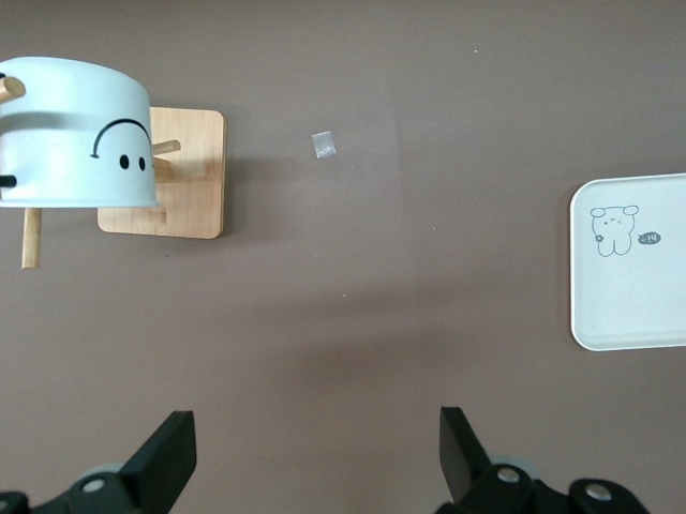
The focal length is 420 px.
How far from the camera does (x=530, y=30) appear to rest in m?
0.497

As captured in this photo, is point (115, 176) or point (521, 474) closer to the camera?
point (521, 474)

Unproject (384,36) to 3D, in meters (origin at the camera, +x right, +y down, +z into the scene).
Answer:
(0.046, -0.274, 0.502)

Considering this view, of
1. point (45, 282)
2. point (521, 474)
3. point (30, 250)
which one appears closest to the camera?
point (521, 474)

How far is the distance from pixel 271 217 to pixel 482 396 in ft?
1.198

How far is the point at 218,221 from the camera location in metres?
0.528

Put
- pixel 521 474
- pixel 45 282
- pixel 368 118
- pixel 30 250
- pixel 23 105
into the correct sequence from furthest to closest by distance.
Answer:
pixel 45 282
pixel 368 118
pixel 30 250
pixel 23 105
pixel 521 474

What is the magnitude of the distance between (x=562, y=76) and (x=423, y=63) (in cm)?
16.9

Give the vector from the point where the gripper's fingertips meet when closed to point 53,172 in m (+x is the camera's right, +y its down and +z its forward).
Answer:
(-0.162, -0.114, 0.078)

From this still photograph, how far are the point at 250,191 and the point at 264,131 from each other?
7.7 centimetres

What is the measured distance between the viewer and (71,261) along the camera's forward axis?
0.547m

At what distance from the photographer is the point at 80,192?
248mm

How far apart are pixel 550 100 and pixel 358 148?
24.2 cm

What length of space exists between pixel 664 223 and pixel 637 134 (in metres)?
0.117

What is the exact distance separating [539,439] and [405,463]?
18.4 centimetres

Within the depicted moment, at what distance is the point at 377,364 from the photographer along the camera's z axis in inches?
21.69

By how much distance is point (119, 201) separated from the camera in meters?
0.264

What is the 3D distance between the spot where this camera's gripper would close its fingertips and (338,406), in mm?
417

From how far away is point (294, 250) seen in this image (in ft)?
1.759

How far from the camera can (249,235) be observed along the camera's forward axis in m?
0.536

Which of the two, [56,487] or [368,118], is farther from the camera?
[56,487]

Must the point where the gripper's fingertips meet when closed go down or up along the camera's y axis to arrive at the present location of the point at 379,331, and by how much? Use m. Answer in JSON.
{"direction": "down", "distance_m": 0.029}

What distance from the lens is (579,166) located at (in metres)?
0.513

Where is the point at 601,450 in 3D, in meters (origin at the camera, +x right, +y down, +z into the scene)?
(0.345, 0.255, 0.556)

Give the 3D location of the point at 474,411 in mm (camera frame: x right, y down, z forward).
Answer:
(172, 202, 555)

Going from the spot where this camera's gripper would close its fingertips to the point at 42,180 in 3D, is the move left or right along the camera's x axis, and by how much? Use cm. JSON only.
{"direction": "left", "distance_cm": 16.7}

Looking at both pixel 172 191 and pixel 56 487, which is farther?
pixel 56 487
